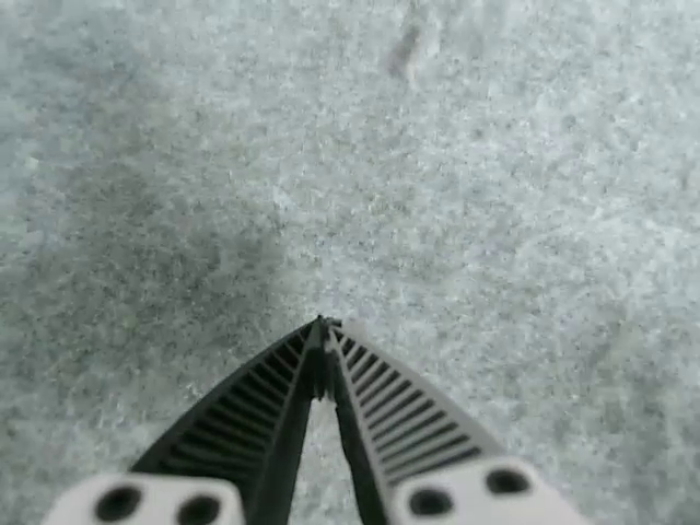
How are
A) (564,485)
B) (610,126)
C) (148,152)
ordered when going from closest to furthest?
(564,485) → (148,152) → (610,126)

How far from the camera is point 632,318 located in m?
0.184

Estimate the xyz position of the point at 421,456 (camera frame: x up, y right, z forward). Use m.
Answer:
(-0.033, 0.012, 0.083)

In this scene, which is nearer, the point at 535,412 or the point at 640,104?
the point at 535,412

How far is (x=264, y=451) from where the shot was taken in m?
0.088

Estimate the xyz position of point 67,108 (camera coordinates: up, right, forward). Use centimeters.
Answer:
(5.9, -10.7, 18.7)

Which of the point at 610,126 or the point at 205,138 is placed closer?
the point at 205,138

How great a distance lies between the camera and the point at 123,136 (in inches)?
7.32

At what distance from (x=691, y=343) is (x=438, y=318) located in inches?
3.81

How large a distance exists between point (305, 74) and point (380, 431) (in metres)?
0.158

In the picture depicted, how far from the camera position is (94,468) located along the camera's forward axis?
5.92 inches

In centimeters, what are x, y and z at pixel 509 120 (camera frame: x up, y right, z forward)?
(6.0, 6.6, 20.6)

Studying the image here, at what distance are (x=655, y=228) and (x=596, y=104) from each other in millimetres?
59

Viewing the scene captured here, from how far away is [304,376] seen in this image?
0.116 metres

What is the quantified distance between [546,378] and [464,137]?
9.9 cm

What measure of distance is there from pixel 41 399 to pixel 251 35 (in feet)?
0.516

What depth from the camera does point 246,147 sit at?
7.45 inches

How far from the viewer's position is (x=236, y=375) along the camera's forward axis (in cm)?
10.8

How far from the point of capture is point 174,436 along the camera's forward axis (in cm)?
8.8

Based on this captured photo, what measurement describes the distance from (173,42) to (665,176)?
0.211 m

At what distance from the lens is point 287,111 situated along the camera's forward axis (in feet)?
0.644

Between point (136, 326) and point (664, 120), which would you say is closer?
point (136, 326)

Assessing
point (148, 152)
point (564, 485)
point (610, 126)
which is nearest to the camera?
point (564, 485)
